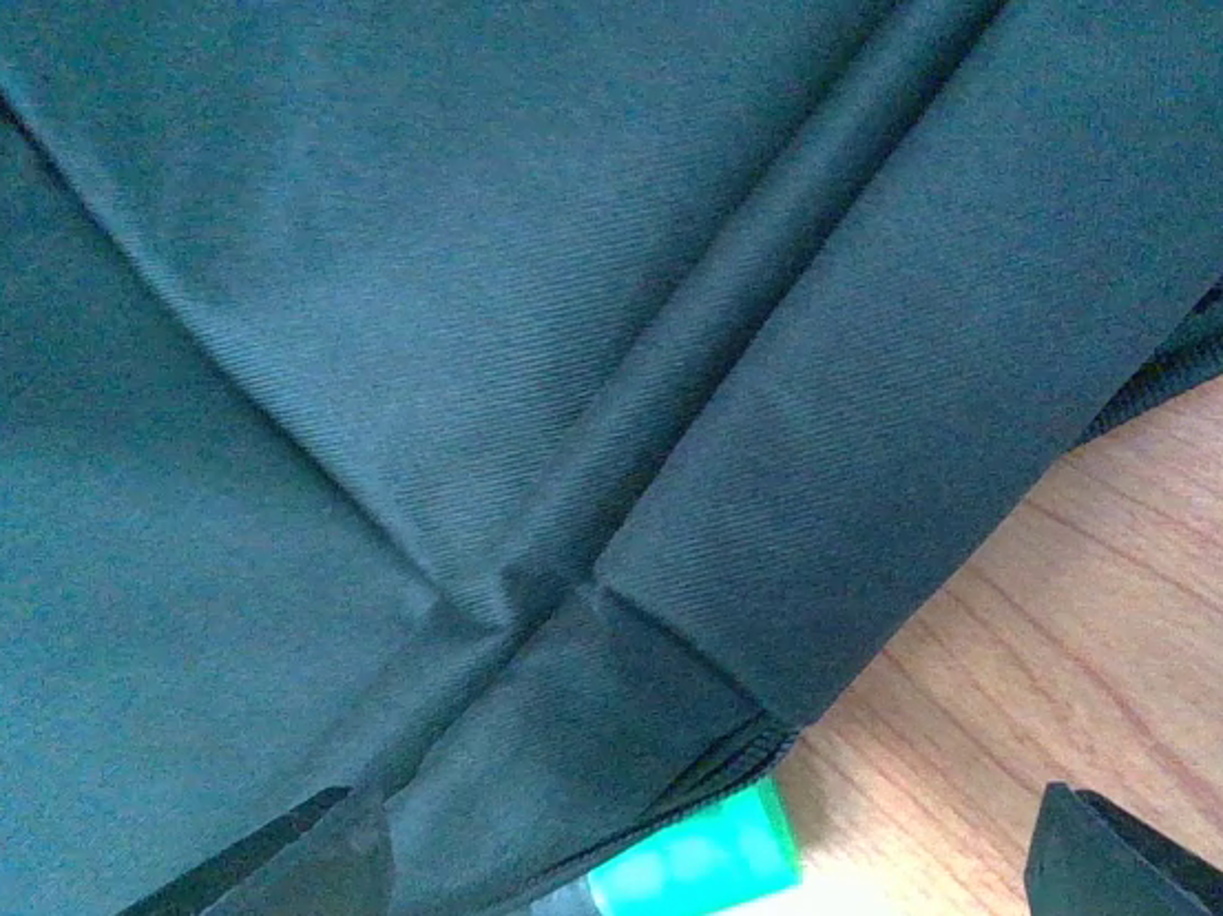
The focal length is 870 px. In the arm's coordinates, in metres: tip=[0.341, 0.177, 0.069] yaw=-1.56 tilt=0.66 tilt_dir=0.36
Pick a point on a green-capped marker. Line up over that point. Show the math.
Green-capped marker: pixel (728, 852)
Spot straight below the gripper: (794, 776)
Offset right in the image ≈ -0.006 m
Offset up in the image ≈ -0.009 m
Image right, in the arm's axes = (cos(yaw), sin(yaw)) = (cos(-1.56), sin(-1.56)) = (0.011, -1.000)
Image up, in the arm's axes = (-sin(yaw), cos(yaw)) = (1.000, 0.011)
Move = offset right · image right + offset up · image up = -0.006 · (0.011, -1.000) + (-0.009) · (1.000, 0.011) = (-0.009, 0.006) m
Goal = tip + move = (0.341, 0.177) + (-0.009, 0.006) = (0.332, 0.183) m
Length of the move = √((-0.009)² + 0.006²) = 0.011 m
Already lined up (within 0.02 m)? 0.011 < 0.02, so yes
